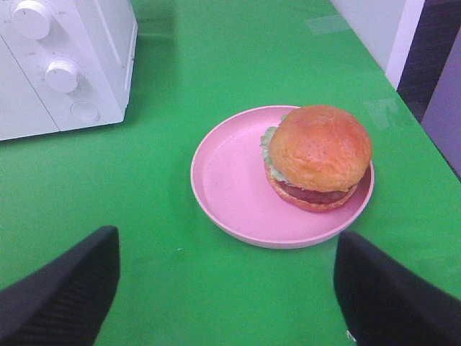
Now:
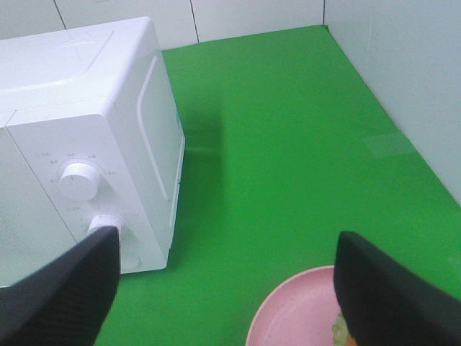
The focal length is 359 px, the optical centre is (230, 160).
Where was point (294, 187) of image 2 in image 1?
[241, 60]
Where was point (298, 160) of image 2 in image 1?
[245, 39]
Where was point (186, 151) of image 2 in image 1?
[139, 35]
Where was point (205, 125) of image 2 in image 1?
[158, 13]
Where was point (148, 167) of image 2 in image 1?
[99, 23]
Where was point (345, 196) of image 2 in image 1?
[285, 64]
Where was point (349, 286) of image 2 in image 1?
on the gripper
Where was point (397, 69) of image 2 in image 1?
out of view
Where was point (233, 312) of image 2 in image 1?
[183, 151]
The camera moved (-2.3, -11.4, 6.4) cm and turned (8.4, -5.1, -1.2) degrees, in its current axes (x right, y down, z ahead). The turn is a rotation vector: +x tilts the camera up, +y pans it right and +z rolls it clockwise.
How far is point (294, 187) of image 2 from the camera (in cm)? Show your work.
Match in image 1: (241, 60)
Lens distortion: small
Without the rotation = (241, 60) rotated by (-8.4, 5.1, 1.2) degrees = (274, 115)
Shift in y = 115 - 187 = -72 px
Pixels from centre = 115 - 160 = -45 px
Depth = (focal length · move down - pixels from centre · move ahead) / shift = (359 · (-11.4) - (-45) · 6.4) / (-72) = (-4092.6 - (-288)) / (-72) = -3804.6 / (-72) = 52.8 cm
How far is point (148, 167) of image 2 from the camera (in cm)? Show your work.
Match in image 1: (99, 23)
Lens distortion: small
Without the rotation = (99, 23) rotated by (-8.4, 5.1, 1.2) degrees = (141, 81)
Shift in y = 81 - 167 = -86 px
Pixels from centre = 81 - 160 = -79 px
Depth = (focal length · move down - pixels from centre · move ahead) / shift = (359 · (-11.4) - (-79) · 6.4) / (-86) = (-4092.6 - (-505.6)) / (-86) = -3587 / (-86) = 41.7 cm
